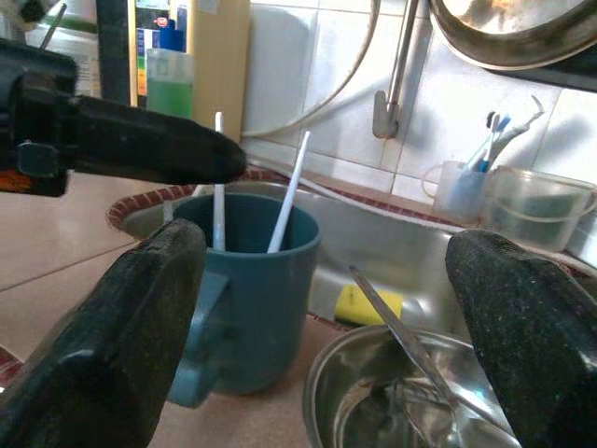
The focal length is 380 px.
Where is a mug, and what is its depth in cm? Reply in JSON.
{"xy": [243, 341], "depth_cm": 17.1}
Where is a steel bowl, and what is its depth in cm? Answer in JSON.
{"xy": [347, 406], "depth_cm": 20.0}
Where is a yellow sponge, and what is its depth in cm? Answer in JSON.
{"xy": [353, 307], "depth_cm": 54.8}
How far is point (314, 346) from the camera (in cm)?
25.6
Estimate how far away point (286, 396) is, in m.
0.214
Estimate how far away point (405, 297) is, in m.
0.585
